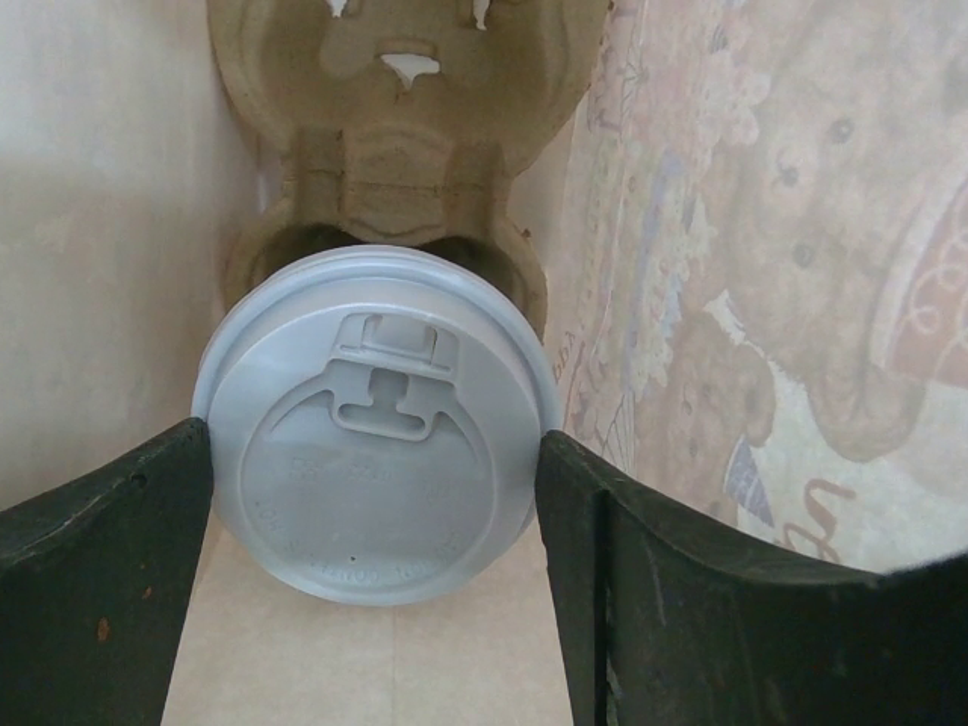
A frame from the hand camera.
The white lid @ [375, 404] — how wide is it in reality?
I'd say 7.9 cm.
